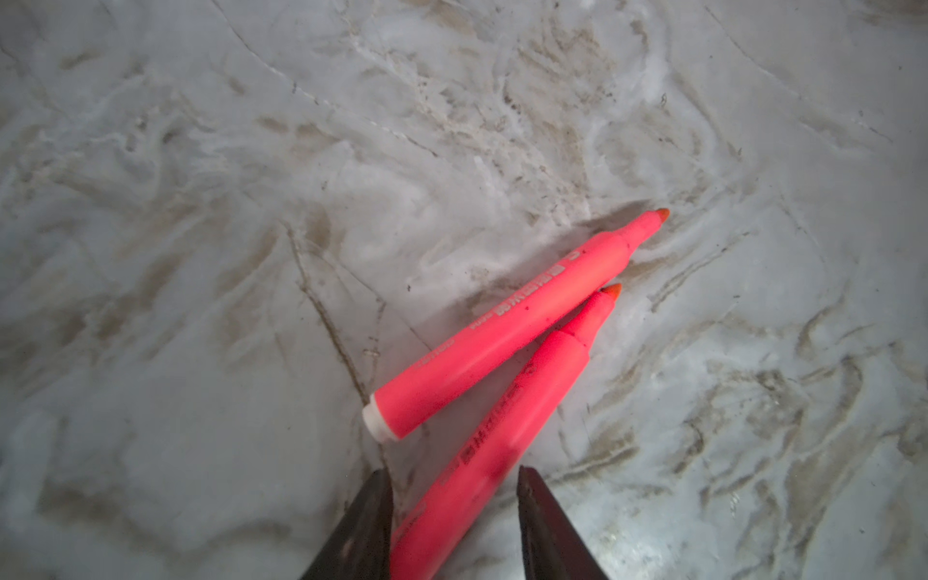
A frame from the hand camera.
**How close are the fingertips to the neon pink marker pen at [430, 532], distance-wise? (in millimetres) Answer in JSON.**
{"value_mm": 14}

